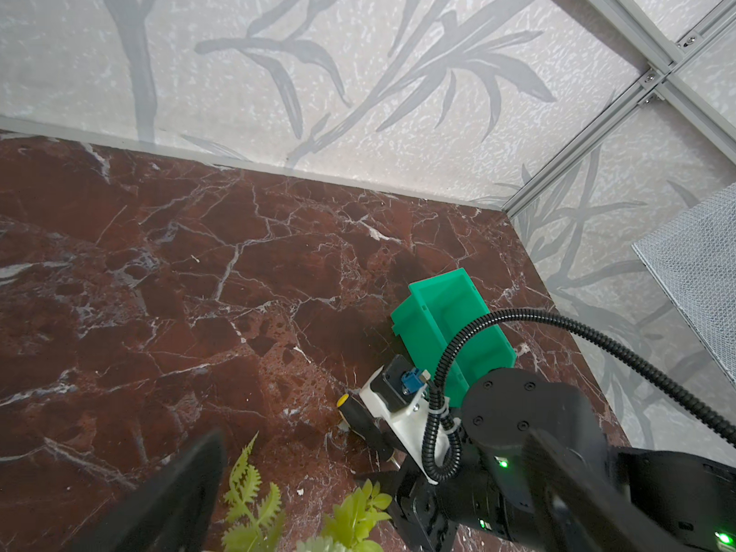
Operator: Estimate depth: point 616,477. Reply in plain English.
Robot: Point 616,477 has a depth from the camera of 189 millimeters.
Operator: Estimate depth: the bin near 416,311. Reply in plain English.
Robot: The bin near 416,311 has a depth from the camera of 412 millimeters.
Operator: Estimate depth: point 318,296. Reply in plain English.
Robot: Point 318,296 has a depth from the camera of 430 millimeters.
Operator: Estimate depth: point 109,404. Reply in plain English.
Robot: Point 109,404 has a depth from the camera of 280 millimeters.
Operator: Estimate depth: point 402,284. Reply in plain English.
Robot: Point 402,284 has a depth from the camera of 512 millimeters.
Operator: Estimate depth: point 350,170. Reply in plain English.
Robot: Point 350,170 has a depth from the camera of 597 millimeters.
